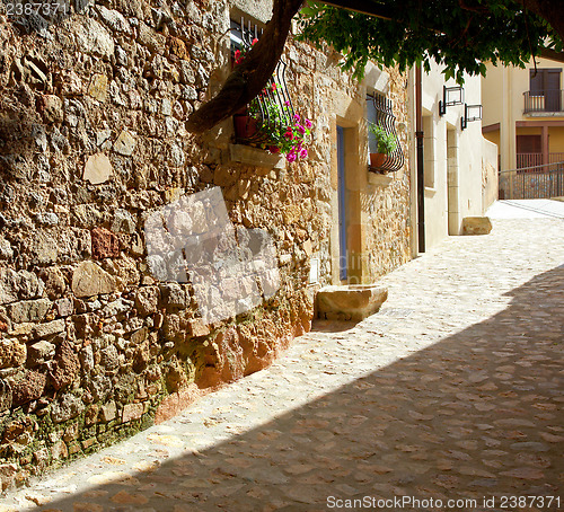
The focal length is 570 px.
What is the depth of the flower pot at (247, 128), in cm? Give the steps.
Endpoints: (245, 115), (245, 139)
True span ≈ 18.3 cm
Span in the image = 139 - 115 = 24 px
Depth = focal length × true span / span in the image = 570 × 18.3 / 24 = 434.6 cm
